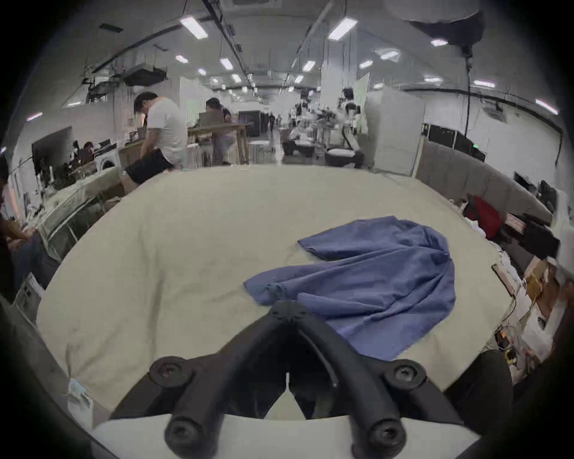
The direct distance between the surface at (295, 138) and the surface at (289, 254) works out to 3.700m.
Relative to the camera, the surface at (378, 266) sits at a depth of 0.313m.
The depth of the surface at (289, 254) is 0.371m.
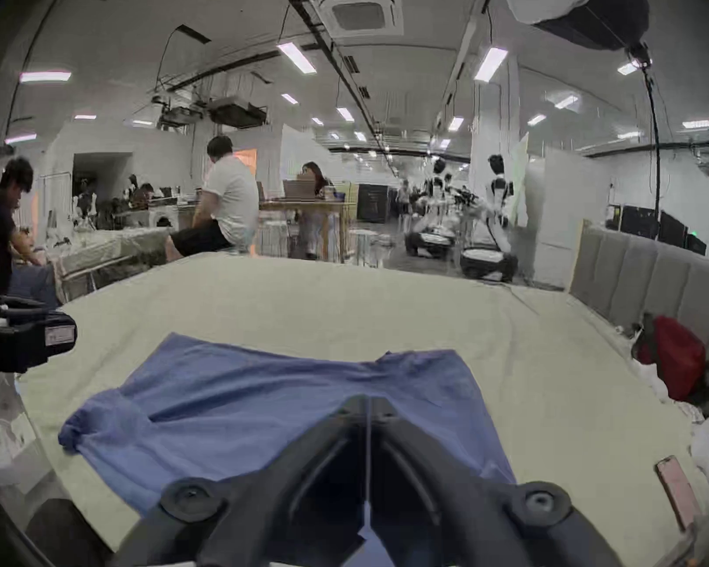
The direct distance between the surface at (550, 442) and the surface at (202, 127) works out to 8.913m.
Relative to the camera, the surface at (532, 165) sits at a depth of 2.673m.
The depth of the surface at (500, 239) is 2.655m.
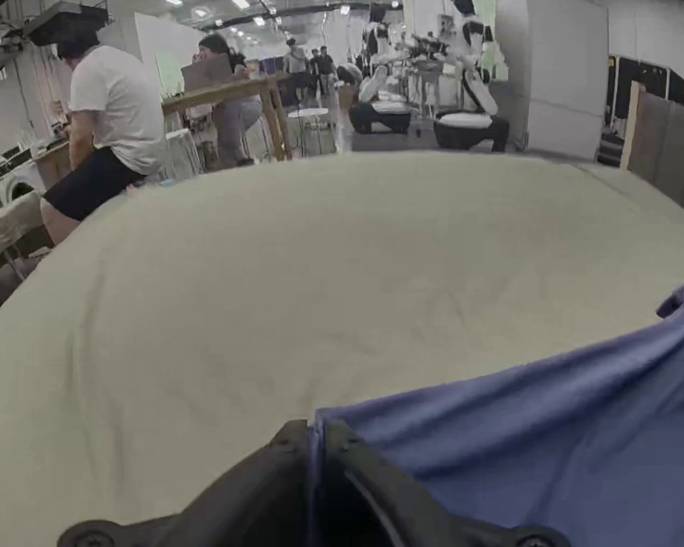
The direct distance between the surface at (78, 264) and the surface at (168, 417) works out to 0.508m.
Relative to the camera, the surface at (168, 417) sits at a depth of 0.235m.
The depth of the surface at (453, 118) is 2.500m.
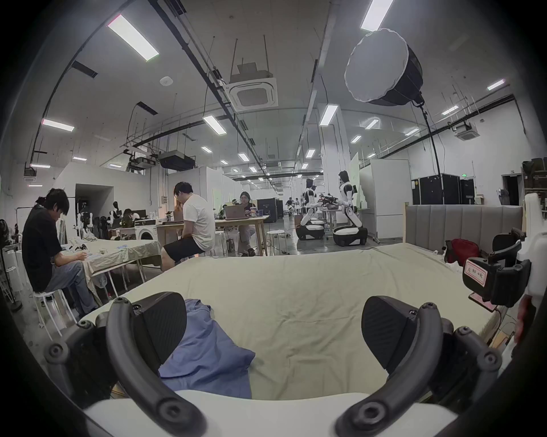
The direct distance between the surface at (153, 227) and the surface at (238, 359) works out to 2.635m.
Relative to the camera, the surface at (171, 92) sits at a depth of 3.614m.
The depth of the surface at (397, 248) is 1.072m.
